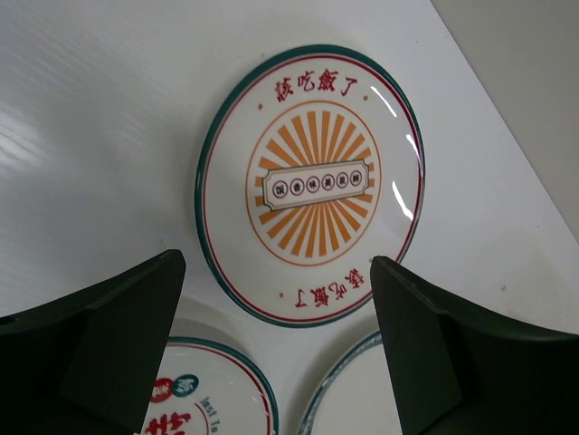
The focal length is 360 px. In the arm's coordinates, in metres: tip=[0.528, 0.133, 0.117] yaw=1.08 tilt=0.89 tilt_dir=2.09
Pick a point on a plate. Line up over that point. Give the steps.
Plate: at (310, 180)
Spot straight below the gripper: (210, 230)
Offset right in the image ≈ 0.083 m
Offset up in the image ≈ 0.026 m
Image right, in the arm's axes = (cos(yaw), sin(yaw)) = (cos(1.08), sin(1.08)) = (0.471, 0.882)
Image up, in the arm's axes = (-sin(yaw), cos(yaw)) = (-0.882, 0.471)
Move = offset right × image right + offset up × image up = 0.083 × (0.471, 0.882) + 0.026 × (-0.882, 0.471) = (0.016, 0.085) m
Goal = tip + move = (0.528, 0.133) + (0.016, 0.085) = (0.544, 0.218) m
Distance to move = √(0.016² + 0.085²) = 0.086 m
Lined up before the move (within 0.02 m)? 0.086 ≥ 0.02, so no
